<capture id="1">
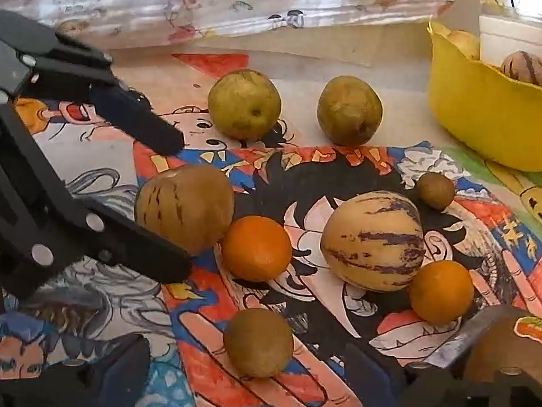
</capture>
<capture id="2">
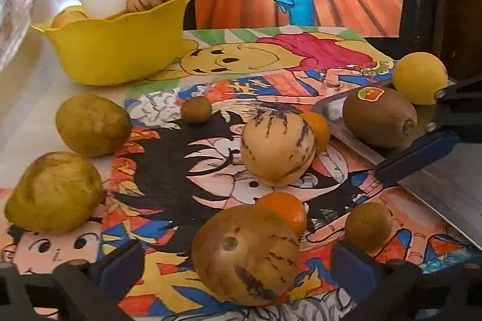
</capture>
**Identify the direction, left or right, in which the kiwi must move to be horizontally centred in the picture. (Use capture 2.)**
Left

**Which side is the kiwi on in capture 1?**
Right

